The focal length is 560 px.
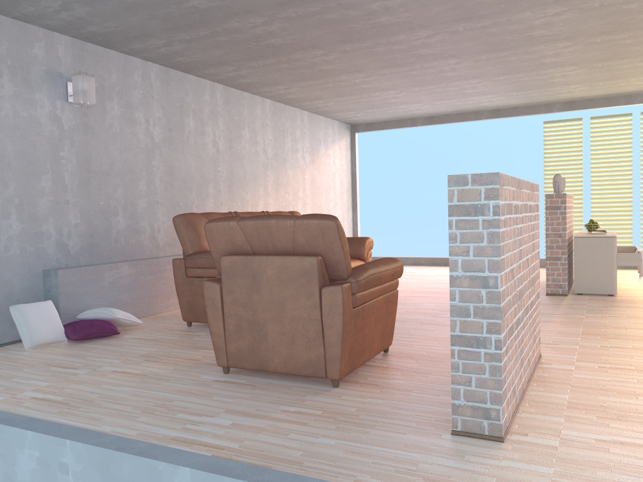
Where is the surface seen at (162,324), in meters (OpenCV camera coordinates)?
(-1.38, 0.72, 4.84)

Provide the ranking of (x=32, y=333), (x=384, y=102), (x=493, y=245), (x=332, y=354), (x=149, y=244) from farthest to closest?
(x=384, y=102) > (x=149, y=244) > (x=32, y=333) > (x=332, y=354) > (x=493, y=245)

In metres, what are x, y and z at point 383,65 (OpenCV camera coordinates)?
(0.66, -1.86, 5.90)

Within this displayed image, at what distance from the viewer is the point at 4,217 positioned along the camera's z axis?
13.7 ft

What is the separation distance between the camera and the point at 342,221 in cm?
952

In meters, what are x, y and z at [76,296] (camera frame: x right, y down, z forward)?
(-2.00, 0.45, 4.54)

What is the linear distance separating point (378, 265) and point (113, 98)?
3.25 metres

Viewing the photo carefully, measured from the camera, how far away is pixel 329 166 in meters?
9.07

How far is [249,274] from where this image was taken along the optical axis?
304cm

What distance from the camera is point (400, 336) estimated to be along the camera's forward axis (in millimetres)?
4110

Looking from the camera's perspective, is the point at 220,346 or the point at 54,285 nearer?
the point at 220,346

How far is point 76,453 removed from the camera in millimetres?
1969

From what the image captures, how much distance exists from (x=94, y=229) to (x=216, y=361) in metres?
2.11

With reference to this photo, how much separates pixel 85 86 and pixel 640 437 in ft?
14.8

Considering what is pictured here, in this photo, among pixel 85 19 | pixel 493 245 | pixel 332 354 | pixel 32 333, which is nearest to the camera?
pixel 493 245

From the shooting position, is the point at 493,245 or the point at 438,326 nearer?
the point at 493,245

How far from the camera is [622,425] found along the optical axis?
2.32 metres

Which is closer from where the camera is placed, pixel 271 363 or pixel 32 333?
pixel 271 363

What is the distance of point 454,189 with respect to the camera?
7.27ft

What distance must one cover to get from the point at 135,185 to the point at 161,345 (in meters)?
1.95

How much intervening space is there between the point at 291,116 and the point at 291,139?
0.33m

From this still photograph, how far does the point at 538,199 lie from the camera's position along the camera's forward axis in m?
3.36

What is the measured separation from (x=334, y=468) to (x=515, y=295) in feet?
3.66
